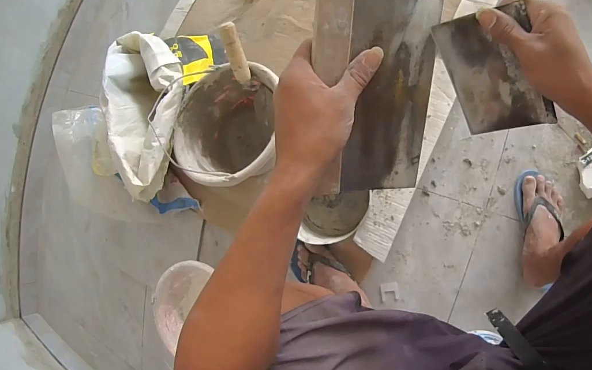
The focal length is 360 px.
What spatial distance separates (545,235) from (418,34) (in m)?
0.503

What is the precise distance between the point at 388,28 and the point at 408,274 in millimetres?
557

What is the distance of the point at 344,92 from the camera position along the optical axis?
281 mm

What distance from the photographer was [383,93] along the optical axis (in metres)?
0.312

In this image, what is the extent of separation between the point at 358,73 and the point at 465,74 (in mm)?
102

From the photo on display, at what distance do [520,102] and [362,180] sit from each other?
175mm

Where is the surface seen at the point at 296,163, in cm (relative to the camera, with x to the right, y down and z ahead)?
(0.0, -1.7, 27.9)

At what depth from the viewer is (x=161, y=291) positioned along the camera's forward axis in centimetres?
73.2

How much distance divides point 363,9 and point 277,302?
10.27 inches

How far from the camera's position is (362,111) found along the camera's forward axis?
31.9cm

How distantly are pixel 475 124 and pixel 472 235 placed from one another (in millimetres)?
435

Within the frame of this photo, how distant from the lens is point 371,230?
0.690 meters

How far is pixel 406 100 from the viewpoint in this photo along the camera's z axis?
318 mm

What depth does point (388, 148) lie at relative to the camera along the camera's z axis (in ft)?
1.118

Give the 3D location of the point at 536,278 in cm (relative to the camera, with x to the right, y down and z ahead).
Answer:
(45.6, 18.2, 55.2)

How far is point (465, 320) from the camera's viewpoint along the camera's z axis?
0.647 m

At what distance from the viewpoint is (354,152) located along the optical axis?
0.340m

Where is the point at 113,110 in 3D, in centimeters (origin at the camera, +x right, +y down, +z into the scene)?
(-34.9, -13.8, 59.3)
